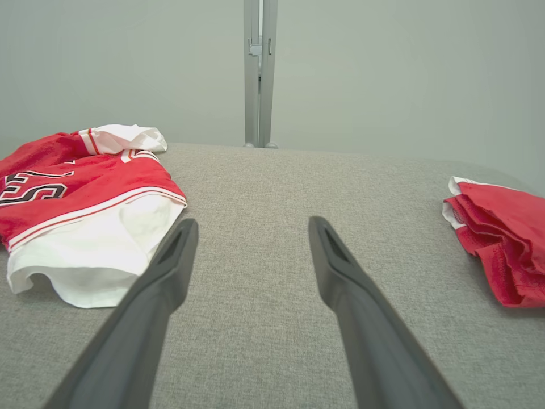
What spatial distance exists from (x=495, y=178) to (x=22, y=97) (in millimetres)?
1080

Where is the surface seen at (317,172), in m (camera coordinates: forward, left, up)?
(0.381, -0.059, 0.041)

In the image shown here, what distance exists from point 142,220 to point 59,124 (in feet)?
2.48

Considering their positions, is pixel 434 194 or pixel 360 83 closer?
pixel 434 194

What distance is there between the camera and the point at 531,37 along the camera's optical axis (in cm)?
57.4

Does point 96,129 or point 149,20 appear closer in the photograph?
point 96,129

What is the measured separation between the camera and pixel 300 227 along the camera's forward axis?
0.937ft

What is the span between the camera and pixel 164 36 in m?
0.61

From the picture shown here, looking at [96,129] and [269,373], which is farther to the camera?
[96,129]

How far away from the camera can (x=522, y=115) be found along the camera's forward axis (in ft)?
2.15

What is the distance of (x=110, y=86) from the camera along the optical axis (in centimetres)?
67.8

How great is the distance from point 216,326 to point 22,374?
5.02 inches

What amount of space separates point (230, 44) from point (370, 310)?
2.235 ft

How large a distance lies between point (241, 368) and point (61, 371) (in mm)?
117

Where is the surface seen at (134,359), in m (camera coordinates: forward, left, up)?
(0.058, 0.030, -0.034)

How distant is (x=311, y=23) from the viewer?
0.59 metres

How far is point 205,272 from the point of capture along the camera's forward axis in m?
0.23

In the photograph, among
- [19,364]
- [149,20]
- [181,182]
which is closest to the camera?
[19,364]

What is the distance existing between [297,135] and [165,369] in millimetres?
649

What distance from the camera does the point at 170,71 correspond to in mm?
655

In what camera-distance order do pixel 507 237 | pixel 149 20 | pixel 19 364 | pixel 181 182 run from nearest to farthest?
pixel 19 364, pixel 507 237, pixel 181 182, pixel 149 20

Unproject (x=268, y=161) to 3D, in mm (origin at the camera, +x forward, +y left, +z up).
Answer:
(401, 7, 61)

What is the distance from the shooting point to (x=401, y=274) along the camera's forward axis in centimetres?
24.9
